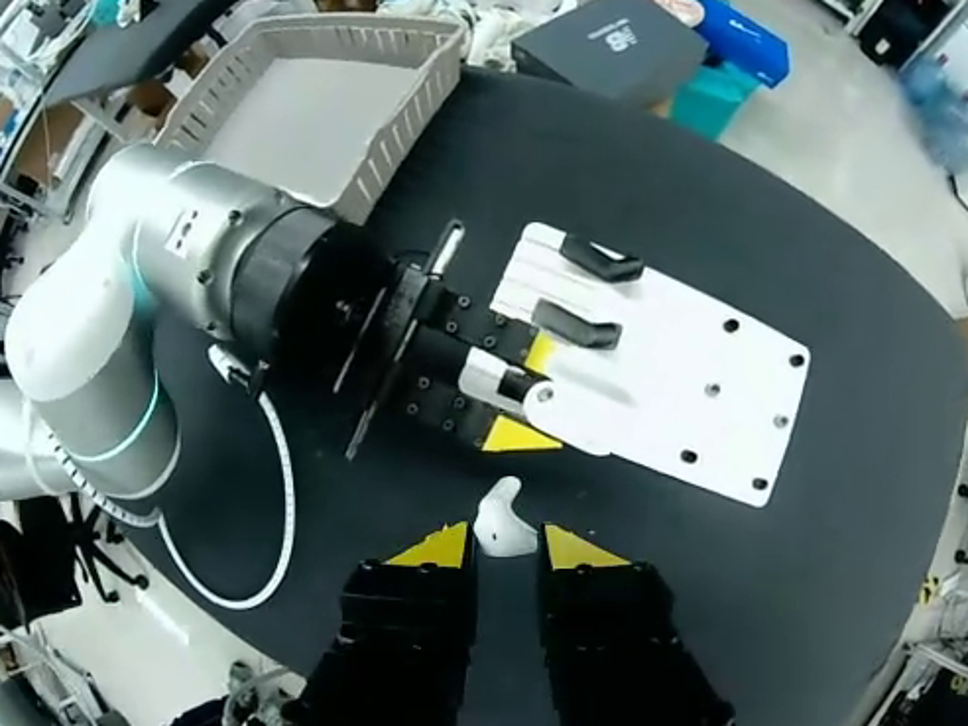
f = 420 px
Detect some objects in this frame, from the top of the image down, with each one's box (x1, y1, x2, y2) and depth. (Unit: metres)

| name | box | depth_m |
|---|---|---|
| grey plastic crate | [155, 14, 464, 222] | 0.387 |
| teal box | [671, 63, 759, 140] | 0.907 |
| white metal plate | [492, 224, 811, 508] | 0.327 |

